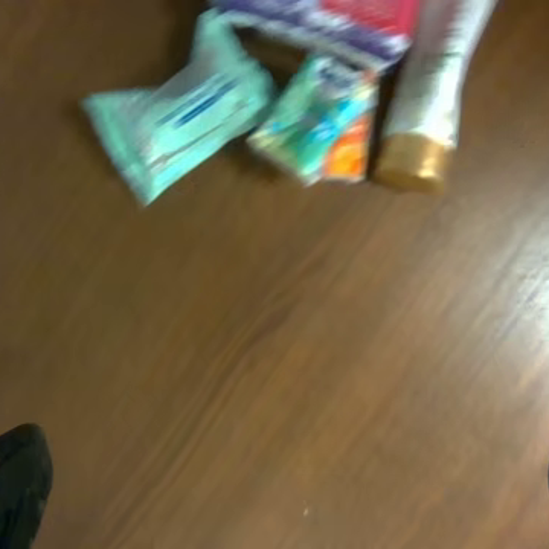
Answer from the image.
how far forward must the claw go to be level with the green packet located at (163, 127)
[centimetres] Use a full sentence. The forward offset of the green packet located at (163, 127) from the gripper's fingertips along the gripper's pointing direction is 27.0 cm.
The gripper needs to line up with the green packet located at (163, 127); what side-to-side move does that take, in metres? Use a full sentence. The off-center distance of the green packet located at (163, 127) from the gripper centerline is 0.089 m to the left.
